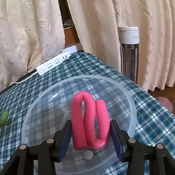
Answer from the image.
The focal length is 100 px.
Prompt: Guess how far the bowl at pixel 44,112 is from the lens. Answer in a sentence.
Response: The bowl at pixel 44,112 sits 23.1cm from the camera.

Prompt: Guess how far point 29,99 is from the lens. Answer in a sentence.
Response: Point 29,99 sits 30.0cm from the camera.

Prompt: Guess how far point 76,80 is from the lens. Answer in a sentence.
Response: Point 76,80 sits 25.8cm from the camera.

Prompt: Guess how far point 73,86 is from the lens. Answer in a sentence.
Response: Point 73,86 sits 27.6cm from the camera.

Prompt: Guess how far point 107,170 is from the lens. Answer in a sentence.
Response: Point 107,170 sits 10.1cm from the camera.

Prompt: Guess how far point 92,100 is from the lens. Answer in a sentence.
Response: Point 92,100 sits 12.8cm from the camera.

